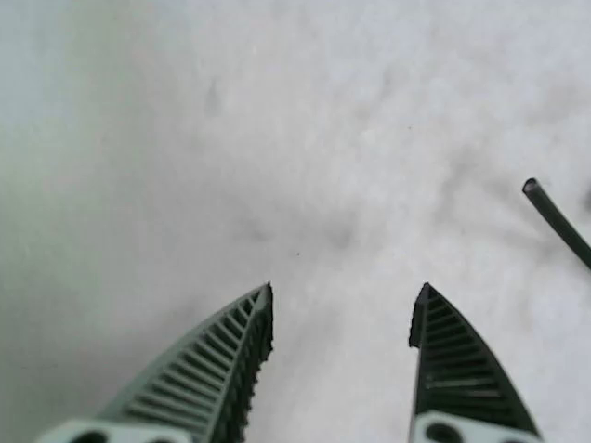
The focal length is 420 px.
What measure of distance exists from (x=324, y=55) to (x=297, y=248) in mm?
64

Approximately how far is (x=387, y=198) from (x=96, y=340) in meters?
0.112

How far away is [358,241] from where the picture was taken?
0.140m

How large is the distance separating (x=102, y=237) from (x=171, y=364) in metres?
0.071

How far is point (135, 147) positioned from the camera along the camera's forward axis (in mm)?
143

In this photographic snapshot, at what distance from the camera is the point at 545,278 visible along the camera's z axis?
0.136m

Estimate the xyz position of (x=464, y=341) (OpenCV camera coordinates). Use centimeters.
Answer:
(3.9, 2.8, 10.0)

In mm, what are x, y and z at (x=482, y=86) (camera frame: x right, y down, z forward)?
(59, -42, 134)

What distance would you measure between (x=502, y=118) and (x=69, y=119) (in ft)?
0.469

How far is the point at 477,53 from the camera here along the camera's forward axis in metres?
0.133

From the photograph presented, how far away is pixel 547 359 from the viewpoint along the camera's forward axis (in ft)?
0.453

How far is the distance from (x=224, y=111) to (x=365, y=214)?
0.058 meters

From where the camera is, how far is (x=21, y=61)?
14.5 cm

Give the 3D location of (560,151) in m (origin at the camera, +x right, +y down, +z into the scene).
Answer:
(0.082, -0.022, 0.134)

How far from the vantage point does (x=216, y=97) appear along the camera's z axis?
0.460 ft

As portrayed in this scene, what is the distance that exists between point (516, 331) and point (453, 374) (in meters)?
0.060

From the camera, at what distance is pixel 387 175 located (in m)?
0.138

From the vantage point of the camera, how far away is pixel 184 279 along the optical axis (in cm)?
14.4
